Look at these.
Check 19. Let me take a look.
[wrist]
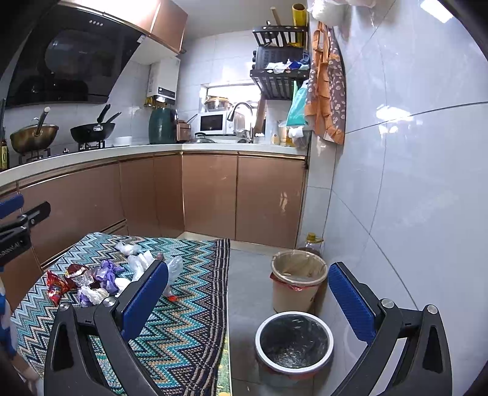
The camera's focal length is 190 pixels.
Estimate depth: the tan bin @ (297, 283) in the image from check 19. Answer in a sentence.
Measured from the camera, the tan bin @ (297, 283) in the image from check 19 is 703 mm away.
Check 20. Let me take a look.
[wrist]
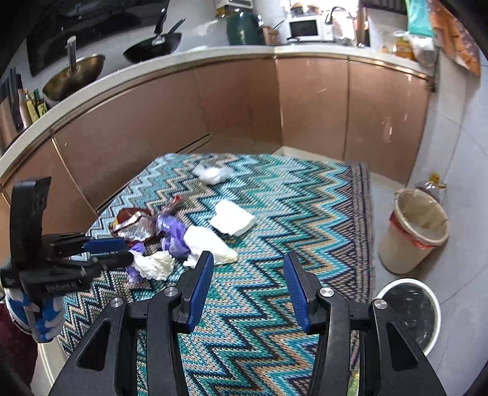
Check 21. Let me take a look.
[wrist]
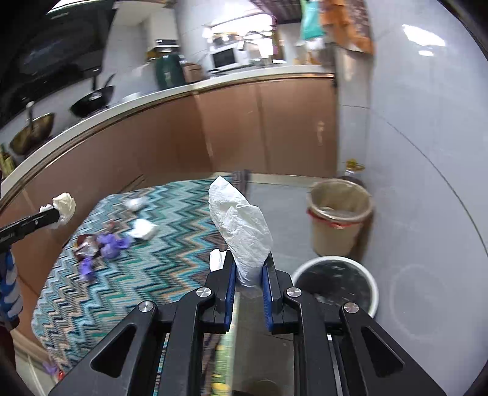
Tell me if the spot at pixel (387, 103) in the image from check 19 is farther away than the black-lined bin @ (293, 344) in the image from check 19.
No
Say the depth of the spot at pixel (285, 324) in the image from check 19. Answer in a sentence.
The range from the camera to the spot at pixel (285, 324) in the image from check 19 is 561 mm.
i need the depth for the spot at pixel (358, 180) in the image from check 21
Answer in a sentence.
The spot at pixel (358, 180) in the image from check 21 is at a depth of 779 mm.
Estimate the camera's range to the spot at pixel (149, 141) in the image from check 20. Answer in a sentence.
The distance between the lens and the spot at pixel (149, 141) in the image from check 20 is 568 mm.
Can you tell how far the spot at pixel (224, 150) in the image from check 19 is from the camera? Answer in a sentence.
Relative to the camera, the spot at pixel (224, 150) in the image from check 19 sits at a depth of 1229 mm.
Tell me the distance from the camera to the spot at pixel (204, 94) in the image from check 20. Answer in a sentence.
Looking through the camera, the spot at pixel (204, 94) in the image from check 20 is about 659 mm away.
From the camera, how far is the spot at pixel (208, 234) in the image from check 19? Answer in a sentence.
The spot at pixel (208, 234) in the image from check 19 has a depth from the camera of 1462 mm.
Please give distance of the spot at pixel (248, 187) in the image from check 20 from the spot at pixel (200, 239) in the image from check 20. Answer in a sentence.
In the real scene, the spot at pixel (248, 187) in the image from check 20 and the spot at pixel (200, 239) in the image from check 20 are separated by 155 mm, point to point.
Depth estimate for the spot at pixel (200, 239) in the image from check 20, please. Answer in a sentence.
Relative to the camera, the spot at pixel (200, 239) in the image from check 20 sits at a depth of 254 mm.
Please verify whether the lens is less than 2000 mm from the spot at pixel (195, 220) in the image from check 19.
Yes
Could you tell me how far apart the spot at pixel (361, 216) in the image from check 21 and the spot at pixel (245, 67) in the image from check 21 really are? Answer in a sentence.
In the real scene, the spot at pixel (361, 216) in the image from check 21 and the spot at pixel (245, 67) in the image from check 21 are separated by 1477 mm, point to point.
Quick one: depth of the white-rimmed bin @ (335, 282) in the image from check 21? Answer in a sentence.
The white-rimmed bin @ (335, 282) in the image from check 21 sits 502 mm from the camera.
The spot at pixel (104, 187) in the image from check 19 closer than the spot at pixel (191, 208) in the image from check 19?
Yes
